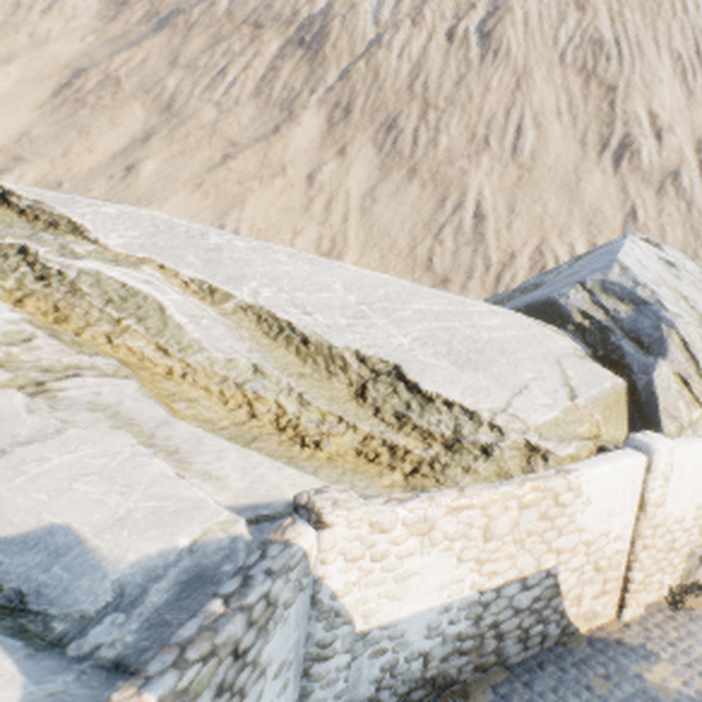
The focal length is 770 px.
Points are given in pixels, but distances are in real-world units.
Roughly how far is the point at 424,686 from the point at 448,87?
49.6 metres

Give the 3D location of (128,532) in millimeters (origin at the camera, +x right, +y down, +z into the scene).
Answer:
(-2108, 1775, 8179)

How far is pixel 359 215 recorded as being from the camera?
4683 cm

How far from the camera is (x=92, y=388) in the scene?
37.8ft

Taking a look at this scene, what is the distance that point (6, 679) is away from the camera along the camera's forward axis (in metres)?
6.75

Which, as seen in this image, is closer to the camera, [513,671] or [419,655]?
[419,655]

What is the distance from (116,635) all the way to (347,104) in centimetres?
5107

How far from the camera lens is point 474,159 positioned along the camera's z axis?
161 ft

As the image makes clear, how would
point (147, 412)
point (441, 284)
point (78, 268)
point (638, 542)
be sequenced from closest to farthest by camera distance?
point (147, 412)
point (638, 542)
point (78, 268)
point (441, 284)

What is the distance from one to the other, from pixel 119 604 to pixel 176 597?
1.70 feet

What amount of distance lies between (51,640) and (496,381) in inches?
389

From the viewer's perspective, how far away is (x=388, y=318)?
15760mm

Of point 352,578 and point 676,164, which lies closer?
point 352,578

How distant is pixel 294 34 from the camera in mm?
61313

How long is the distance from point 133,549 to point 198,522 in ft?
2.26

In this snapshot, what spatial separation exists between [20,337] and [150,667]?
6.85 metres

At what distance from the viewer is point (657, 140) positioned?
49090 millimetres

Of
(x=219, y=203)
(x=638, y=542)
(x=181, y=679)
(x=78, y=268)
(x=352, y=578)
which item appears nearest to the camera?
(x=181, y=679)

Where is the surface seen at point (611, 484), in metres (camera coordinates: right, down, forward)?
(4.26, 2.15, 11.98)

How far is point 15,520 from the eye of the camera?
7993 millimetres

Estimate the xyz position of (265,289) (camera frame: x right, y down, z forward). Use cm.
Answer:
(-149, -119, 1499)

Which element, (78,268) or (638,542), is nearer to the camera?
(638,542)

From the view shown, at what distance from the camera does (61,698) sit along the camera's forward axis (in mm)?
6878
